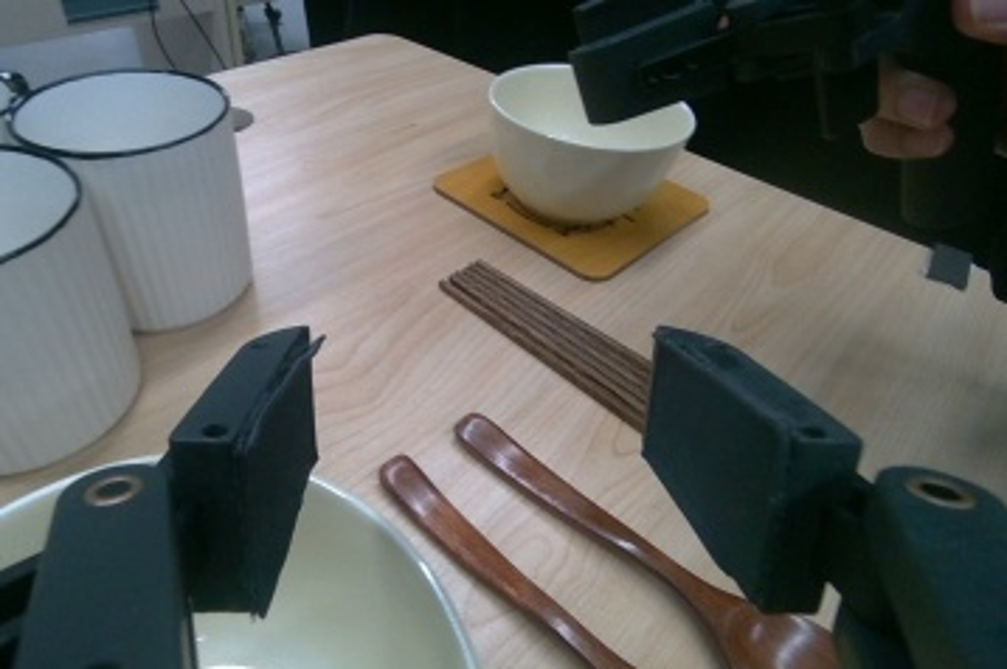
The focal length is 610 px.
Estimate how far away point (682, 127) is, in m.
0.357
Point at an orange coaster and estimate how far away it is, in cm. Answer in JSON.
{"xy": [597, 248], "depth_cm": 36.2}
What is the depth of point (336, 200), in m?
0.389
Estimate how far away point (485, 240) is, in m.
0.368
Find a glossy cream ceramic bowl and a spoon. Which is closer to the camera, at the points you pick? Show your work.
Glossy cream ceramic bowl: pixel (583, 170), depth ≈ 32.7 cm
Spoon: pixel (769, 642), depth ≈ 19.4 cm
Depths: 19.4 < 32.7
Closer to the camera: spoon
